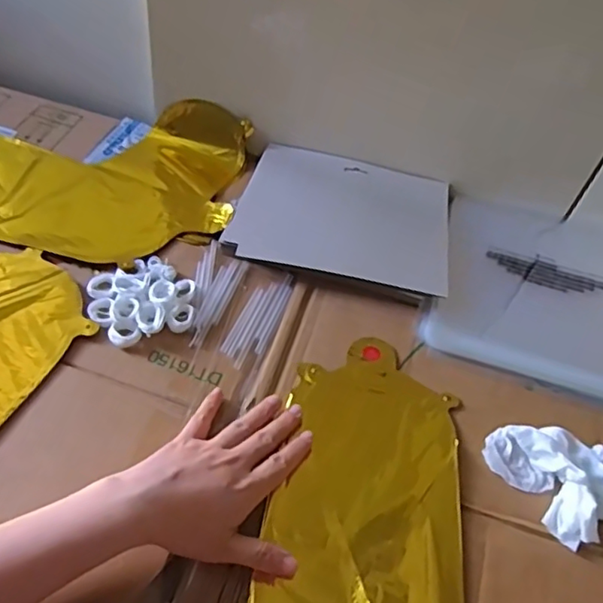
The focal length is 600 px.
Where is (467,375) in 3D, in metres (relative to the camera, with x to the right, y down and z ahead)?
(0.138, 0.066, 0.525)

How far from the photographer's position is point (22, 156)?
2.084ft

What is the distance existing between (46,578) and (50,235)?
334 millimetres

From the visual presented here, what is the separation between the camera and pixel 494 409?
50.4 centimetres

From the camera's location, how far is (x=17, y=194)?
0.593m

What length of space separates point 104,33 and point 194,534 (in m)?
1.162

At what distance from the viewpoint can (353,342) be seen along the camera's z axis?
0.531m

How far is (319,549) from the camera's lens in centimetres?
40.6

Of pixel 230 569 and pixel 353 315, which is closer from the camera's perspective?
pixel 230 569

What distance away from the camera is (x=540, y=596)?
0.413 metres

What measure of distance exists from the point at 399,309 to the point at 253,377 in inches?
6.15

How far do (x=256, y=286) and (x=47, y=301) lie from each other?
185mm

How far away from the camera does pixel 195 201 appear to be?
0.626m

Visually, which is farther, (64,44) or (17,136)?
(64,44)

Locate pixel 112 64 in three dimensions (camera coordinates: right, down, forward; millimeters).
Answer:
(-404, -494, 1279)

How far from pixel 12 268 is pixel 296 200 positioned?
28.2cm

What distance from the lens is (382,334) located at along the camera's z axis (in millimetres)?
541

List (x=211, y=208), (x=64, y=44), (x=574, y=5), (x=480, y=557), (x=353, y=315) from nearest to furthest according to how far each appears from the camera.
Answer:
(x=480, y=557)
(x=353, y=315)
(x=211, y=208)
(x=574, y=5)
(x=64, y=44)

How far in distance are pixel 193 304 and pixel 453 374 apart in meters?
0.231

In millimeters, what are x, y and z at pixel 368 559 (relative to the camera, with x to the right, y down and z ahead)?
(45, 178, 408)

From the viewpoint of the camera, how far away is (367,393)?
19.63 inches

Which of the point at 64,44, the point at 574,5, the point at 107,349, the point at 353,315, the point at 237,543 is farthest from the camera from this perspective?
the point at 64,44

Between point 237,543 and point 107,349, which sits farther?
point 107,349
